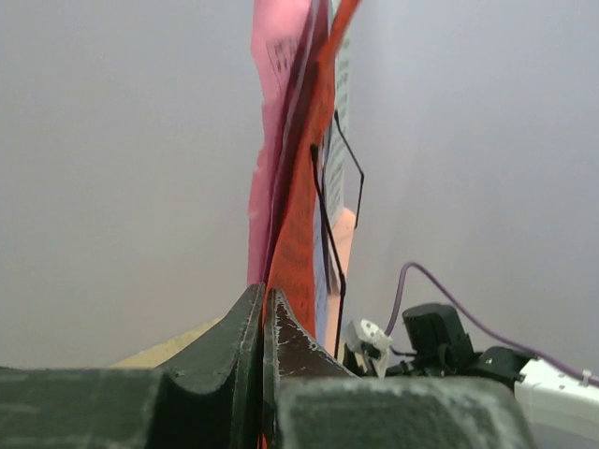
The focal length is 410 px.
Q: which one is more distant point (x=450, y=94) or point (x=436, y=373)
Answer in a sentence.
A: The more distant is point (x=450, y=94).
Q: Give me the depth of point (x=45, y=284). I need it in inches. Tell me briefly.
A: Looks like 28in.
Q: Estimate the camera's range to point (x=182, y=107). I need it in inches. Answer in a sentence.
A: The camera is 31in from point (x=182, y=107).
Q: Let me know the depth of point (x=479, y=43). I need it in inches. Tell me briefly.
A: Roughly 27in.
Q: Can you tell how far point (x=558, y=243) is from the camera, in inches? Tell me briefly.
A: Around 27in.
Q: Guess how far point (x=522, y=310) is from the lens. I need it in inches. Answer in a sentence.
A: Point (x=522, y=310) sits about 29in away.
